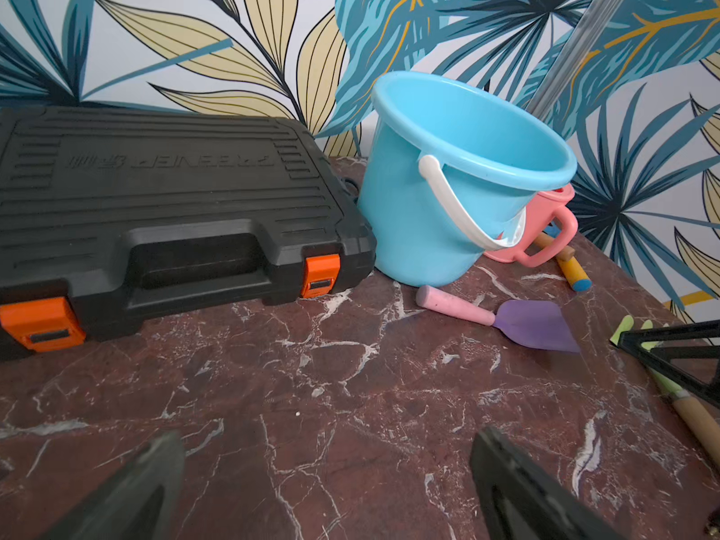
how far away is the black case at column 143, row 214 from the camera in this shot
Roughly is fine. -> About 11 in.
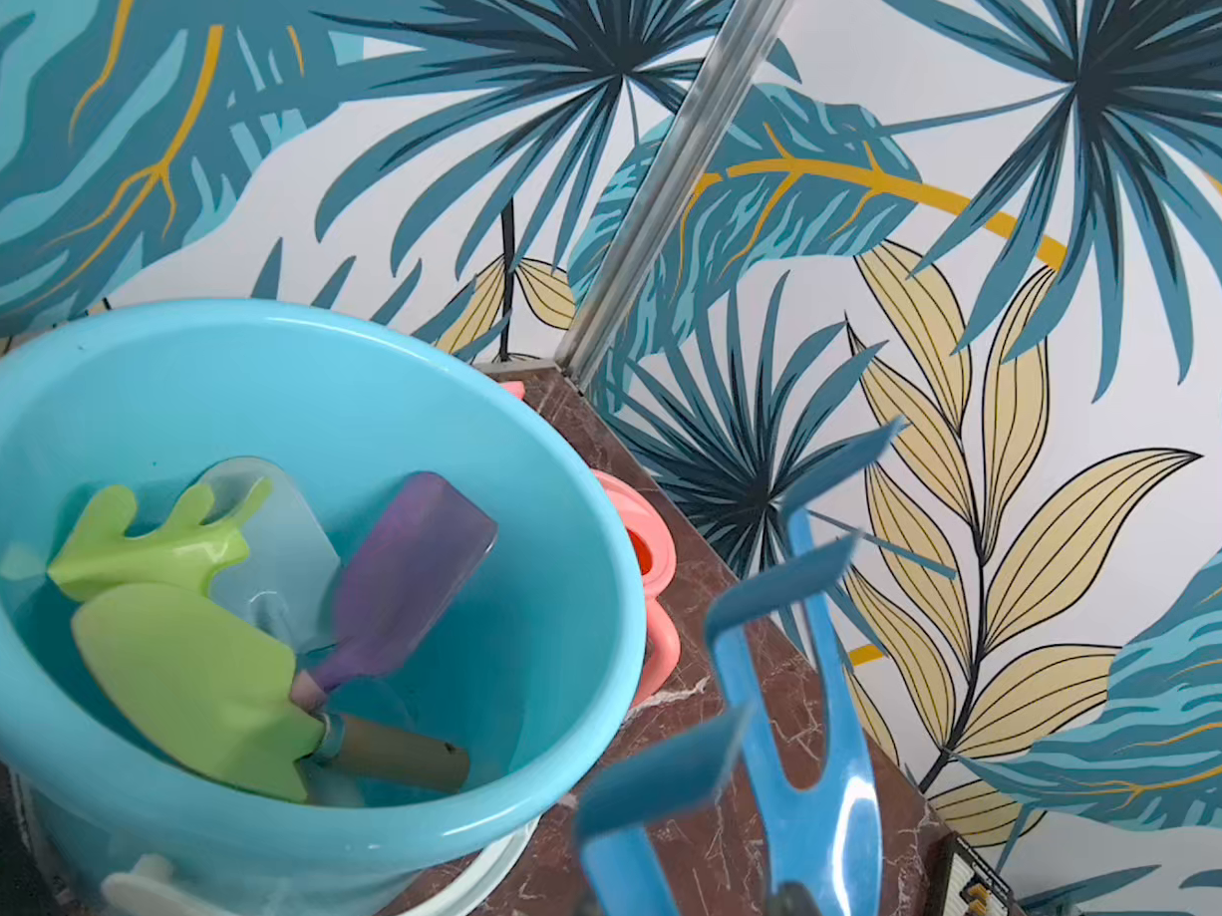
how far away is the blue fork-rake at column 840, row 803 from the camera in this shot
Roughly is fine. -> About 5 in.
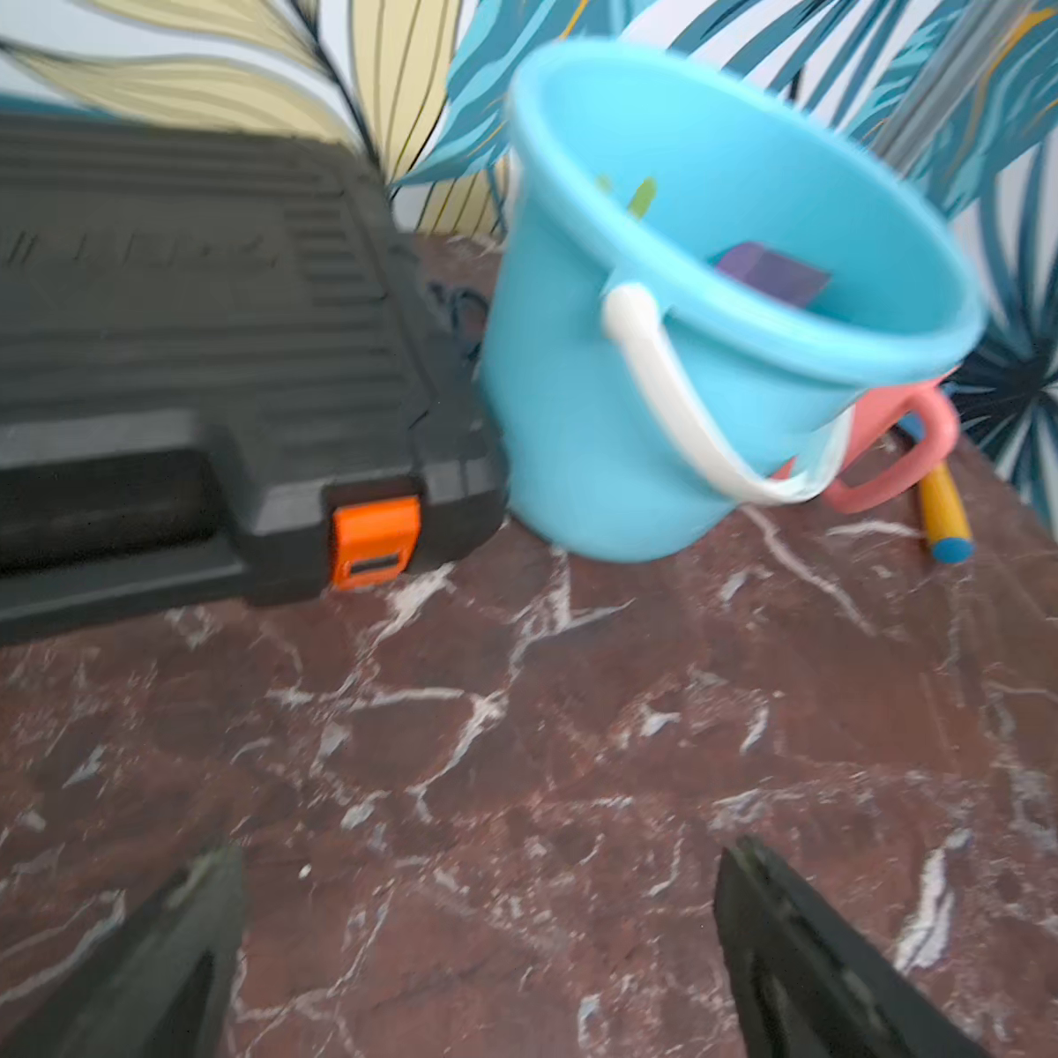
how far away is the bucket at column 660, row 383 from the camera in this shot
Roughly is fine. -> About 8 in.
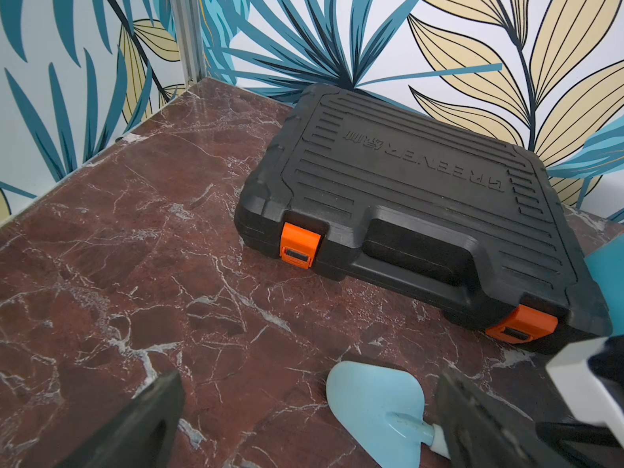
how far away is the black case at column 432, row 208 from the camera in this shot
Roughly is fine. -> About 11 in.
